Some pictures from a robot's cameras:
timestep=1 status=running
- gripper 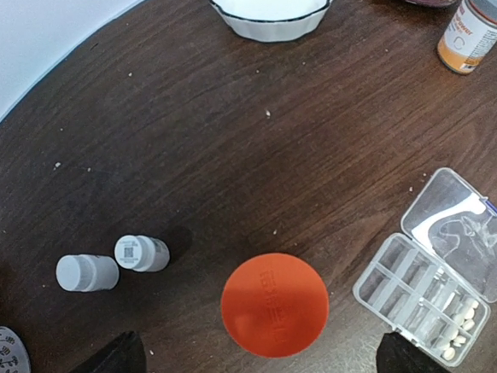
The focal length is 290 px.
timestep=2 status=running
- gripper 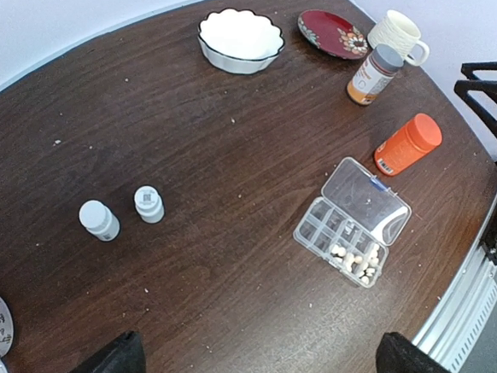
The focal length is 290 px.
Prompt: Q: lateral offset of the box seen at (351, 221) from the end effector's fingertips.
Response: Right by 12.0 cm

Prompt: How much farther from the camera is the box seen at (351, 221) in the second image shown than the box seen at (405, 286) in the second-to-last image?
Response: 15.9 cm

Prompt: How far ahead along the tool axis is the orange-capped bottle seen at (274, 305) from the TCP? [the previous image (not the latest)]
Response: 3.5 cm

